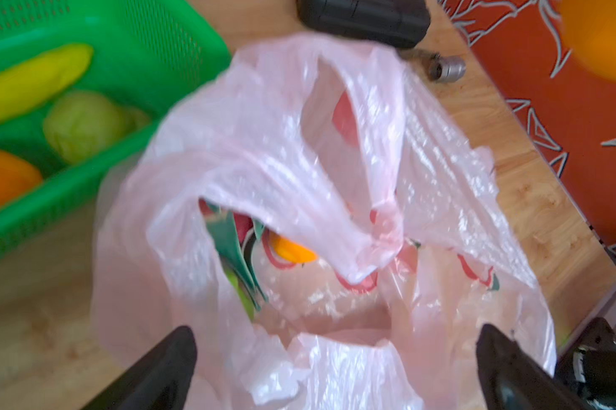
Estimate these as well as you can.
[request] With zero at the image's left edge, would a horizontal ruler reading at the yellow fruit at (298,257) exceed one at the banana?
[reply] yes
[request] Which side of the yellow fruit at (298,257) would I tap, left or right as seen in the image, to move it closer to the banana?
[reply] right
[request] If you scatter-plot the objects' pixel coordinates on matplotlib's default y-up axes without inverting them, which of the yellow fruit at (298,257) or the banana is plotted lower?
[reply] the banana
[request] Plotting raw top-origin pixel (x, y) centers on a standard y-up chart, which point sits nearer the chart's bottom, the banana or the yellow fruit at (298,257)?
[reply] the banana
